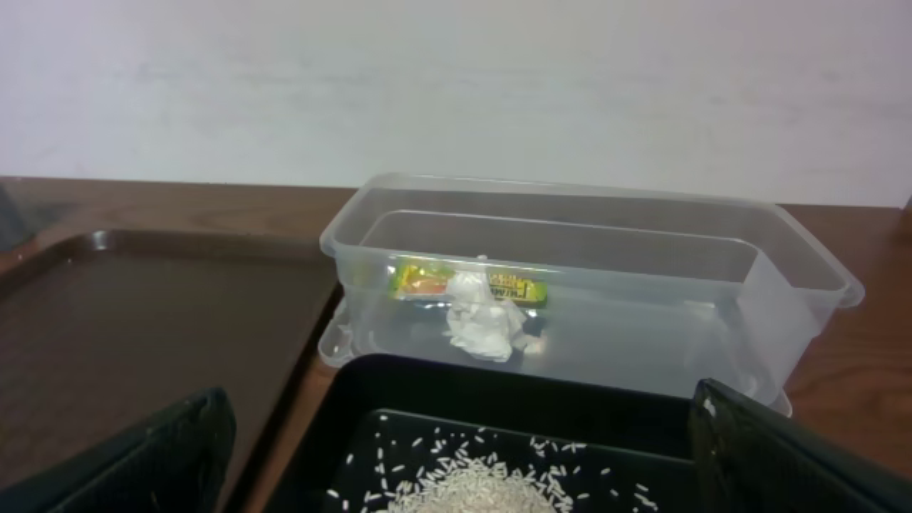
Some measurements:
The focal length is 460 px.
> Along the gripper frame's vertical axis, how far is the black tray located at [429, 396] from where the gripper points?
down by 5.1 inches
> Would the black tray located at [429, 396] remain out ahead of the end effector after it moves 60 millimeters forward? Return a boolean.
true
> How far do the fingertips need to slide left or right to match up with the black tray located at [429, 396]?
left by 0.6 inches
